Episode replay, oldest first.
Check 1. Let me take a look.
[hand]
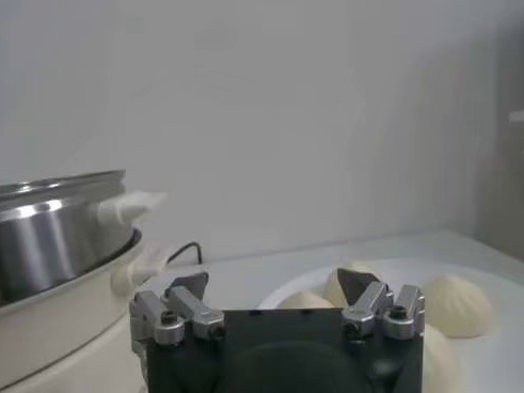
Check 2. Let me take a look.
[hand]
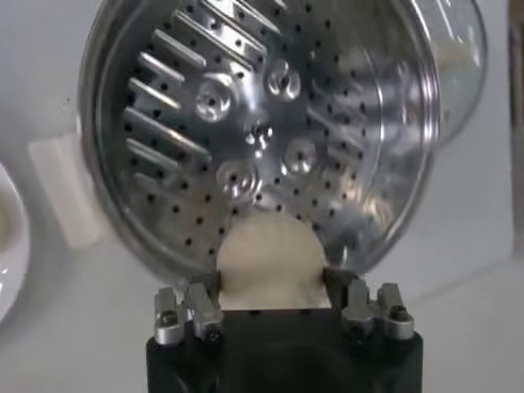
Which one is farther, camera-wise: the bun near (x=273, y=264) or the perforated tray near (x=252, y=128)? The perforated tray, by depth.
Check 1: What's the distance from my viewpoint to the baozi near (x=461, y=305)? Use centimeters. The baozi near (x=461, y=305) sits about 37.6 cm away.
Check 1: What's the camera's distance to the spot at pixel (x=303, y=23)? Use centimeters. Looks like 66.3 cm.
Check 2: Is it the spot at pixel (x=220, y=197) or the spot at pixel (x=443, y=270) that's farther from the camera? The spot at pixel (x=443, y=270) is the farther one.
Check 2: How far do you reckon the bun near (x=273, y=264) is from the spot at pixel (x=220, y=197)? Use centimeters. Around 10.9 cm, point to point.
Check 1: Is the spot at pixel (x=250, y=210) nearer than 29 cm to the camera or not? no
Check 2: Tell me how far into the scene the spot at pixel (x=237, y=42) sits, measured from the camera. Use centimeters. 30.2 cm or so.
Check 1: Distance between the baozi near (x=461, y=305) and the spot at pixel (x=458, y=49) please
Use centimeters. Roughly 55.4 cm.
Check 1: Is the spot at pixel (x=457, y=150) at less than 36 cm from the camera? no
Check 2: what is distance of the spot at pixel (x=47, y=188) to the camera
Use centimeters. Depth: 24.8 cm.
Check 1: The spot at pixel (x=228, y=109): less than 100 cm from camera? yes
